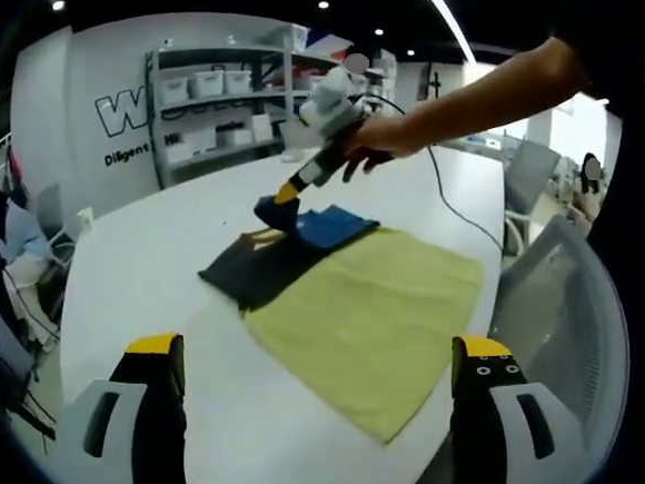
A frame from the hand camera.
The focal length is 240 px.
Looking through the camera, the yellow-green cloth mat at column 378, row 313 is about 30.5 cm away.
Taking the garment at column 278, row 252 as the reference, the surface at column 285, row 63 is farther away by 165.1 cm.
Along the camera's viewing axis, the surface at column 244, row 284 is 35.3 cm out.
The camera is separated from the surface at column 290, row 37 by 203.4 cm.
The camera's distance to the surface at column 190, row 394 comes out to 19.4 cm.
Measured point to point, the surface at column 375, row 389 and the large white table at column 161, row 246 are 52.2 cm apart.
